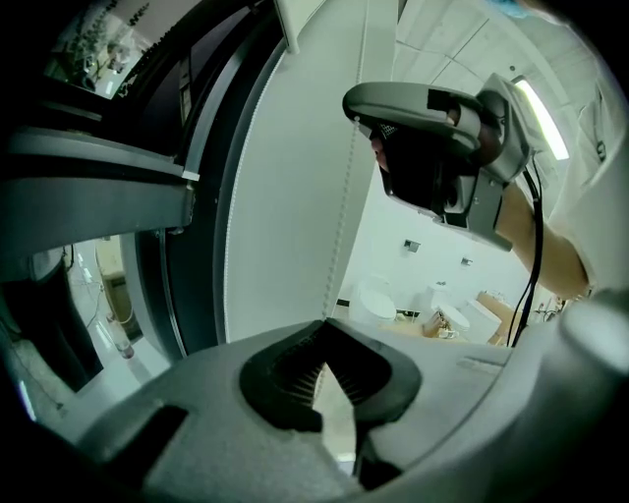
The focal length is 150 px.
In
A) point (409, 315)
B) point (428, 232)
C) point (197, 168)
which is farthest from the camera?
point (409, 315)

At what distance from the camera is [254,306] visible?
0.939 feet

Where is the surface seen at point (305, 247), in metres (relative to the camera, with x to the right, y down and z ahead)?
(-0.022, -0.006, 0.252)

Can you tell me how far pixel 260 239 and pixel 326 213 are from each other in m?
0.123

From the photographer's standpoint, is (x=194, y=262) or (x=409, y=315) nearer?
(x=194, y=262)

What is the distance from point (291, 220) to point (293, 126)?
6.43 inches

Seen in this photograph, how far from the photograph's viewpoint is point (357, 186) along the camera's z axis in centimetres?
22.1

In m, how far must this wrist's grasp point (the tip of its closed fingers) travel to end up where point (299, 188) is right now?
0.198

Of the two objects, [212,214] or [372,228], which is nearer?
[212,214]

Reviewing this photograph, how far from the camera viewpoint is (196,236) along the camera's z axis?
8.46 inches

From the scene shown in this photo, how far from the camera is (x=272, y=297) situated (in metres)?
0.280

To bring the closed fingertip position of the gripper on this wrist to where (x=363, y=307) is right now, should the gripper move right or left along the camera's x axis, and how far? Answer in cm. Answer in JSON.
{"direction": "right", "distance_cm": 42.7}

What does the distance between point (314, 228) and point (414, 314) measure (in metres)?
2.423

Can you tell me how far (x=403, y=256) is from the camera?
172.5cm

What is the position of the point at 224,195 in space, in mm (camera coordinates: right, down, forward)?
(-153, -92, 212)

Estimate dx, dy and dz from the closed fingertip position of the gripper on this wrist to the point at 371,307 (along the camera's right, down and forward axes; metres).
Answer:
(0.515, 0.493, 1.220)

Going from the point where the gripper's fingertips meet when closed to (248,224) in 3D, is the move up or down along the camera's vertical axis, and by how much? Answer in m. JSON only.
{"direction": "up", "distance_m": 0.100}

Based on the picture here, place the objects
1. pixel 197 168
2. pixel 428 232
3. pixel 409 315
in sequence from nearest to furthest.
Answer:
pixel 197 168 < pixel 428 232 < pixel 409 315

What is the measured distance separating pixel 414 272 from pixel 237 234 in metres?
2.097

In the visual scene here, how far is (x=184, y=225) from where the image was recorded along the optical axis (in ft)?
0.640

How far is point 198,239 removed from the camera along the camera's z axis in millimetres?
216

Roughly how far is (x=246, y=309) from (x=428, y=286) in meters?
2.210

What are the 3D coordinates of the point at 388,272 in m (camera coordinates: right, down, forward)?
(0.905, 0.283, 1.774)

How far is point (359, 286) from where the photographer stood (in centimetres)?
154.3

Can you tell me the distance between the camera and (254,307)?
0.288 meters

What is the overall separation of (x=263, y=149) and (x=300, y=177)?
0.083 meters

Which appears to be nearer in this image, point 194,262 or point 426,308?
point 194,262
